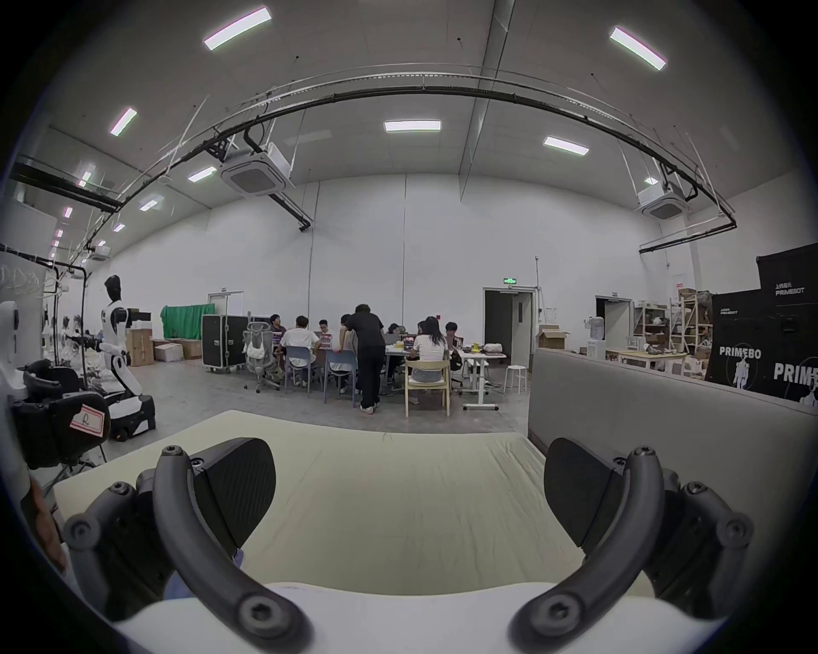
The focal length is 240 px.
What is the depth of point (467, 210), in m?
5.985
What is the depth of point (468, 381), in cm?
461.4
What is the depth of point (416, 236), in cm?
603.6
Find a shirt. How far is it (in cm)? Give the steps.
Position in the image: (364, 323)
Opposite edges: (363, 311), (368, 348)
Apparent span = √((368 - 363)² + (348 - 311)²) = 37 px
Real span ≈ 48.1 cm
Depth = focal length × real span / apparent span = 240 × 48.1 / 37 = 312.0 cm
